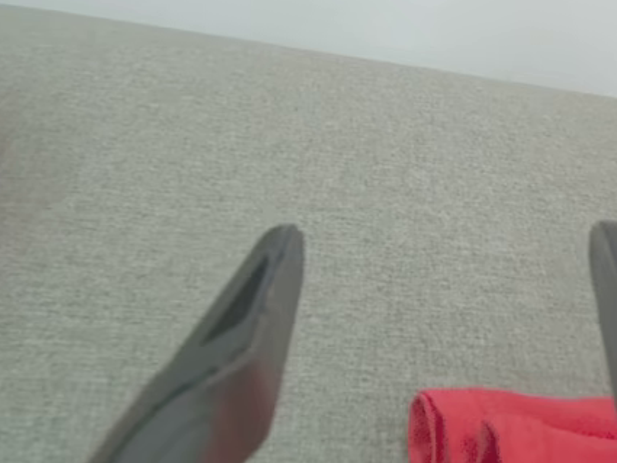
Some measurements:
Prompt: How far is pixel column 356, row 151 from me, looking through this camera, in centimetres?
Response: 30.9 cm

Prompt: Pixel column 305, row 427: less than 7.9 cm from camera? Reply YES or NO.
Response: NO

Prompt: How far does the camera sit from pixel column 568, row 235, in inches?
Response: 10.7 in

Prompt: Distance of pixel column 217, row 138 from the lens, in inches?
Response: 12.1 in

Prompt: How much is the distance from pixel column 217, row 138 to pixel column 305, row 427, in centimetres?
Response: 14.9 cm

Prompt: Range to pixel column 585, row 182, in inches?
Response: 12.1 in

